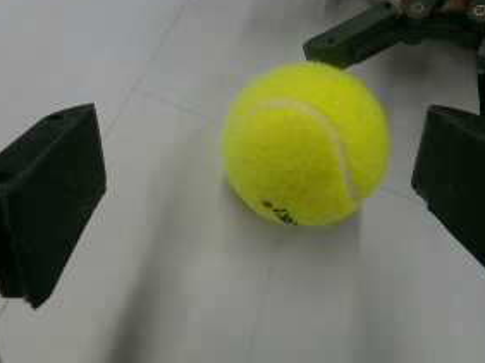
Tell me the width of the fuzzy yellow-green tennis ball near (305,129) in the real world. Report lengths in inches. 2.4 inches
